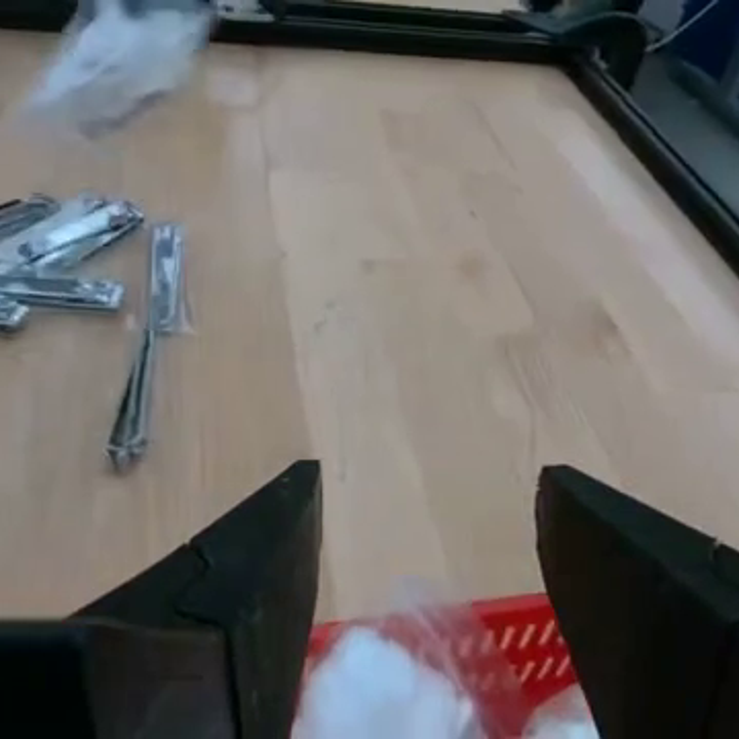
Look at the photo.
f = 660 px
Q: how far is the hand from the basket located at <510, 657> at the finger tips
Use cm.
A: approx. 13.0 centimetres
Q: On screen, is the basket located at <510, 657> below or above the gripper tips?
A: below
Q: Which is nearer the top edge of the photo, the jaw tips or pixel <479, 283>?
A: pixel <479, 283>
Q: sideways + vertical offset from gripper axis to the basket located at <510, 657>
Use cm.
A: right by 3.7 centimetres, down by 10.3 centimetres
